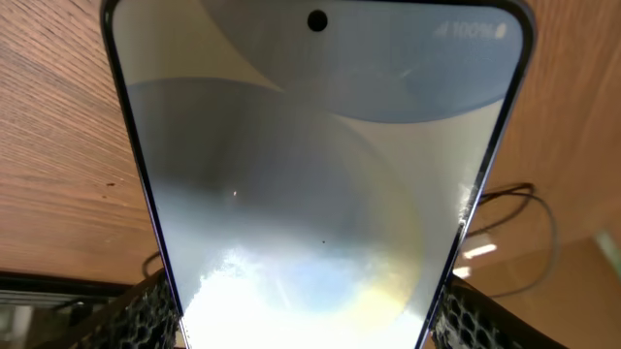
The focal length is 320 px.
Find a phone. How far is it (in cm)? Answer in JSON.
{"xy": [317, 110], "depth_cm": 6.2}
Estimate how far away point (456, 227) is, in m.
0.075
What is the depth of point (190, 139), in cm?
6.6
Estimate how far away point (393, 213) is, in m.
0.074
